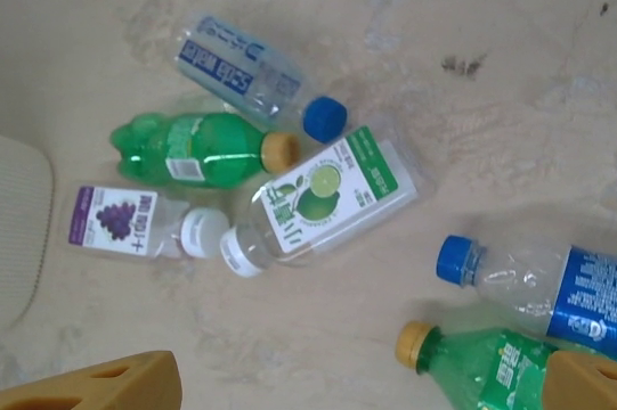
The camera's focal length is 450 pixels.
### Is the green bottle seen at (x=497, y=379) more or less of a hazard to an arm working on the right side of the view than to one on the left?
more

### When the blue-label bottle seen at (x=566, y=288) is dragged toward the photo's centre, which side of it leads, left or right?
left

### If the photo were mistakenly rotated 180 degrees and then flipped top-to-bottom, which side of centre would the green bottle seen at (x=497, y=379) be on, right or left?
left

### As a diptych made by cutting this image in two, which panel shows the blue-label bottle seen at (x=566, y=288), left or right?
right

